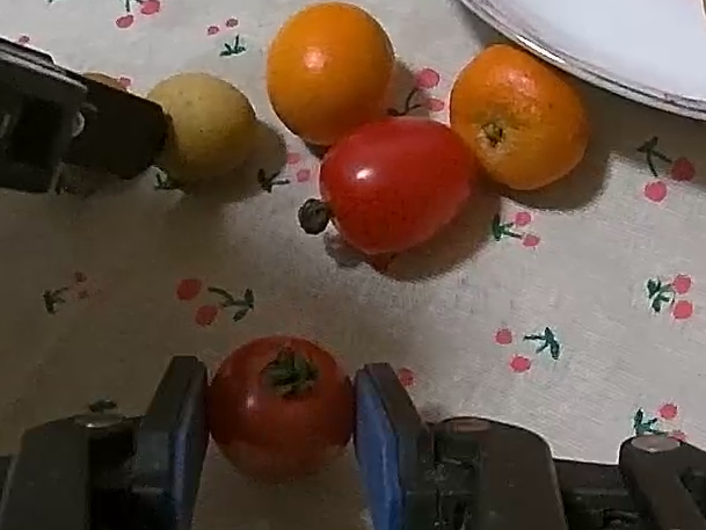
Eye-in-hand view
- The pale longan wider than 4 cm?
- no
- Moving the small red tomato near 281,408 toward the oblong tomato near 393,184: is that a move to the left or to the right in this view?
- right
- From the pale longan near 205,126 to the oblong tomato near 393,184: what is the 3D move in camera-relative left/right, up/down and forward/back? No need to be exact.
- right: 4 cm, down: 1 cm, back: 2 cm
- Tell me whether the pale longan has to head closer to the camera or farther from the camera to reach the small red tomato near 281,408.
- closer
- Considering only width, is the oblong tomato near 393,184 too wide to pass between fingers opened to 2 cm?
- yes
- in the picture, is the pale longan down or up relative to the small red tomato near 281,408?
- up
